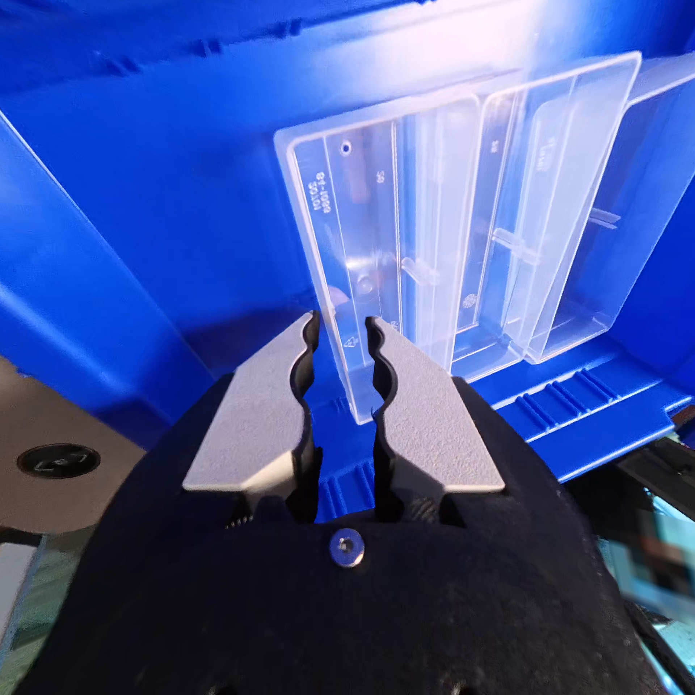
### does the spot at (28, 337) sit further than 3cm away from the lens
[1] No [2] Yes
2

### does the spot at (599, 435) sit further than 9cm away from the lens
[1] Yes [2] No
1

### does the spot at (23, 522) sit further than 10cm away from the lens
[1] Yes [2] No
1

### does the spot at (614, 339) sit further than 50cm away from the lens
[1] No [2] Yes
1

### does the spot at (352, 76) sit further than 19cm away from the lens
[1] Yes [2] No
2

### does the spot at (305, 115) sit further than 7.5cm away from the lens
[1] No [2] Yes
2

